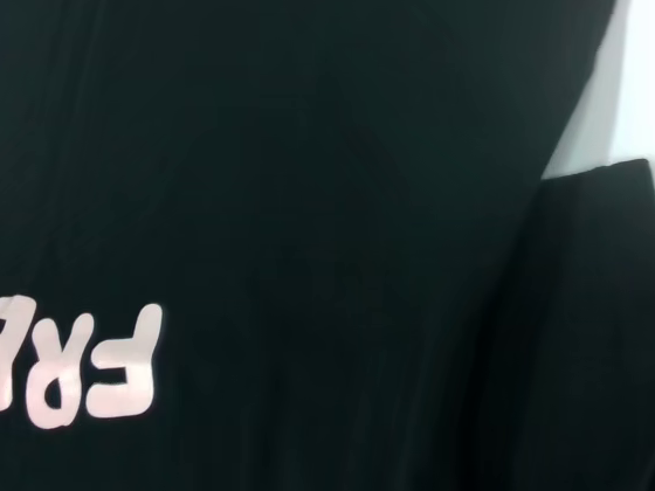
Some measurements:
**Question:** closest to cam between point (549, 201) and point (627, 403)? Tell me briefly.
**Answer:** Point (627, 403).

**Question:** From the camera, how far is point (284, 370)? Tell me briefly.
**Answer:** Approximately 264 mm.

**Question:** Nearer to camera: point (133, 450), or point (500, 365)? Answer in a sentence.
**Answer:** Pretty sure it's point (500, 365).

